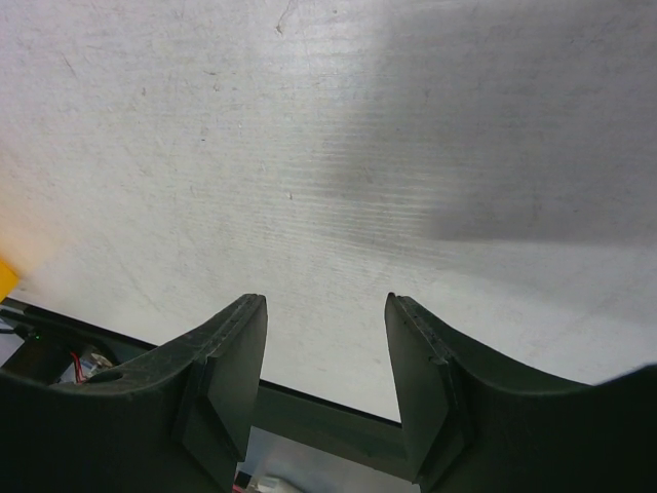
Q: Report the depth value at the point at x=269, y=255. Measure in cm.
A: 21.1cm, roughly.
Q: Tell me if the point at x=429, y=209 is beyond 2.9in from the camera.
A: Yes
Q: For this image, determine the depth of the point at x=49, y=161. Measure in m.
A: The point at x=49, y=161 sits about 0.224m away.
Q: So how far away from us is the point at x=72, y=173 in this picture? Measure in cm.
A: 22.4cm or so.
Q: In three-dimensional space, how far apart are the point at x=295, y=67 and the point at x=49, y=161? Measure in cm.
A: 17.4cm or so.
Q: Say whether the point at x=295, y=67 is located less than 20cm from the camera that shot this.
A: Yes
